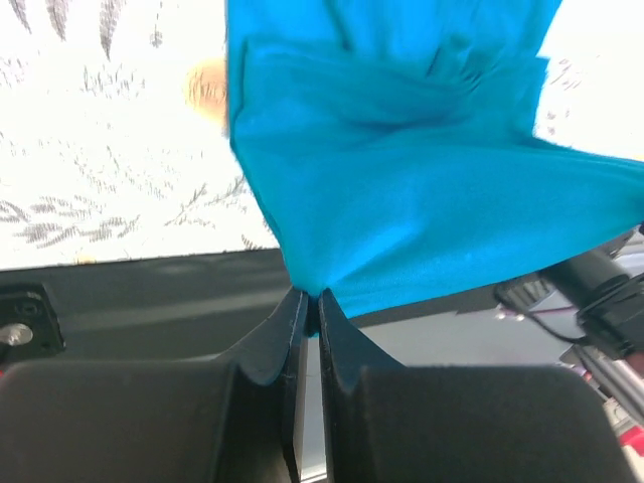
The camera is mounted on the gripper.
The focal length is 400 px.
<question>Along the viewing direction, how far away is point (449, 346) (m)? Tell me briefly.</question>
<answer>In this image, the depth of point (449, 346) is roughly 0.528 m.</answer>
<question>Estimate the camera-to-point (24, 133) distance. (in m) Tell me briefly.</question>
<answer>From the viewpoint of this photo, point (24, 133) is 0.194 m away.</answer>
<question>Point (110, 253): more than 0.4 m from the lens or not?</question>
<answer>No.</answer>
